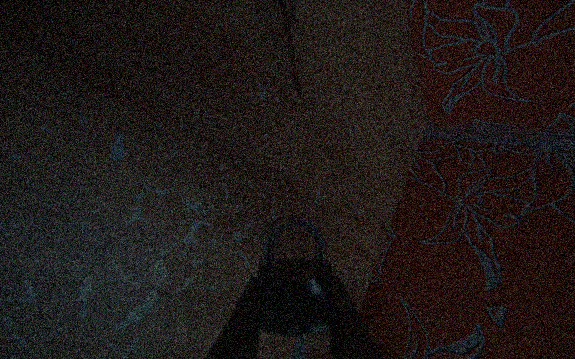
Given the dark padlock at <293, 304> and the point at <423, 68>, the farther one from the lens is the point at <423, 68>.
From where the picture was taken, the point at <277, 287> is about 8.4 centimetres away.
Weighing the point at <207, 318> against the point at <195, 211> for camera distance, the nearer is the point at <195, 211>.
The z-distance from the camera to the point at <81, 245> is 15.0 centimetres.
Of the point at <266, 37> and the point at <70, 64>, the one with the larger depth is the point at <266, 37>.
